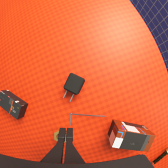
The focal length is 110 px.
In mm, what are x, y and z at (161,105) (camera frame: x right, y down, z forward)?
(160, 41, 183)

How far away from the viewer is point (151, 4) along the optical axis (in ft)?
1.32

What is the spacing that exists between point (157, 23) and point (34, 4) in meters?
0.60

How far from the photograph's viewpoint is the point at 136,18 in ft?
0.62

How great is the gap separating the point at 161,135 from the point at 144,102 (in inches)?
3.77

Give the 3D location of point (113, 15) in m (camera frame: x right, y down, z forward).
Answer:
(0.064, -0.140, 0.192)

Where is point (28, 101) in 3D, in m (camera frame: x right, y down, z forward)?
(-0.113, 0.036, 0.203)

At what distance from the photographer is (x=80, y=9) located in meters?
0.20

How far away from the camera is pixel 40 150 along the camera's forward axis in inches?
7.90

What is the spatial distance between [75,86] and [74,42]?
86mm

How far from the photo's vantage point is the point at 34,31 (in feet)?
0.67

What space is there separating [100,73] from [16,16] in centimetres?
25.5

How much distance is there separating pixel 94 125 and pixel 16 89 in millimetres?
179

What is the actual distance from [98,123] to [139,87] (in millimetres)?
102

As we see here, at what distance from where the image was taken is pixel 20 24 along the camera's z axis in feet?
0.68

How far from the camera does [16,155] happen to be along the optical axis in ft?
0.68

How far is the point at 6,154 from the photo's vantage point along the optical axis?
0.21m

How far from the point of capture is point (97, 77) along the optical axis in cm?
19.3
